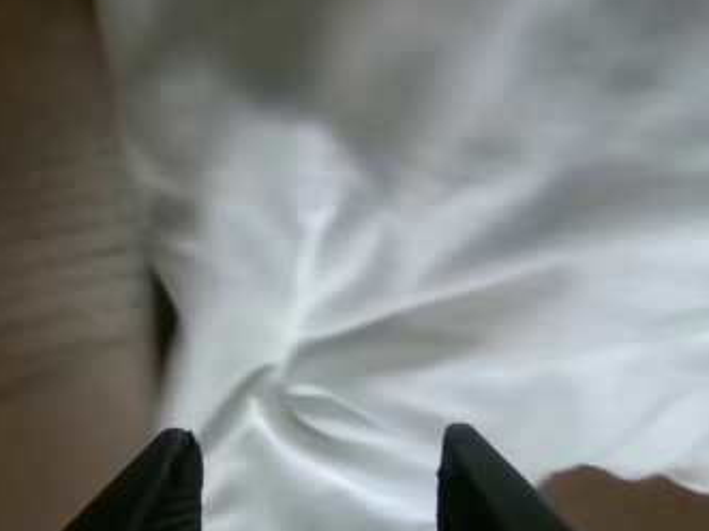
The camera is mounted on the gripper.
[request] Would the gripper have to move left or right to meet the white garment at (551,116)?
[reply] right
[request] How far forward along the gripper's pointing direction does the white garment at (551,116) sit relative to the gripper's fingertips, in cm? A rough figure will do.
[reply] 9
